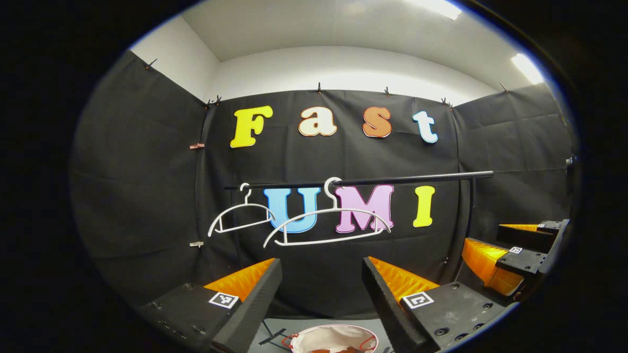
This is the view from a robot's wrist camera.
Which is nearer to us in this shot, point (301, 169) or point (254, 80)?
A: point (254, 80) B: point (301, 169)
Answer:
B
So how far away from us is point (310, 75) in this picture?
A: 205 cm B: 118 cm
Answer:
B
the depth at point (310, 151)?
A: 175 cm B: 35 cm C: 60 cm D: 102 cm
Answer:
D
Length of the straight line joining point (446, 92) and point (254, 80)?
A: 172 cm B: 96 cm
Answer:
A
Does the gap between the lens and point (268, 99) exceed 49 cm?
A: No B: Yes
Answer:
B
